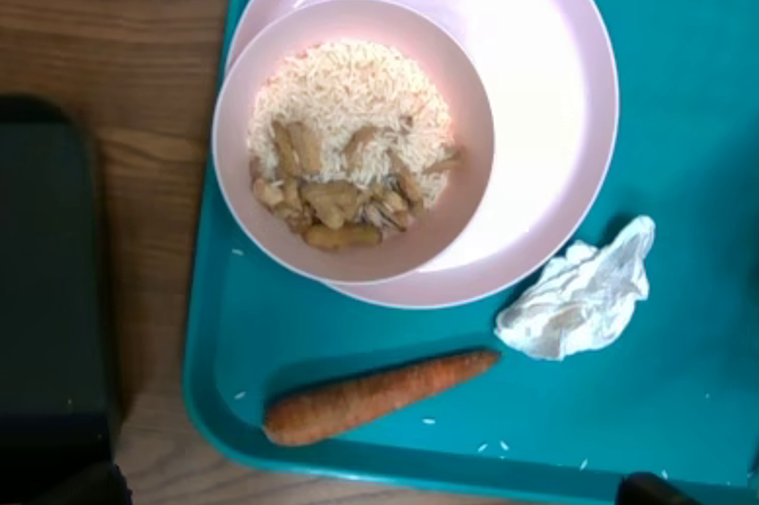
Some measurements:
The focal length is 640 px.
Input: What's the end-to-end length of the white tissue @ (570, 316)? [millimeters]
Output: Roughly 90 mm
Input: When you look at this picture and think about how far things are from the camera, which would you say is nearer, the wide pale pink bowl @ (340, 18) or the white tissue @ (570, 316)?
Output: The wide pale pink bowl
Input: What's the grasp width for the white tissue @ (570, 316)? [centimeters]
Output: Roughly 5 cm
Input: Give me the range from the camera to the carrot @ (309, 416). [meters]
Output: Roughly 0.32 m
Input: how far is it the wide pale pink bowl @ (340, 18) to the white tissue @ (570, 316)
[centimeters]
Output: Roughly 18 cm
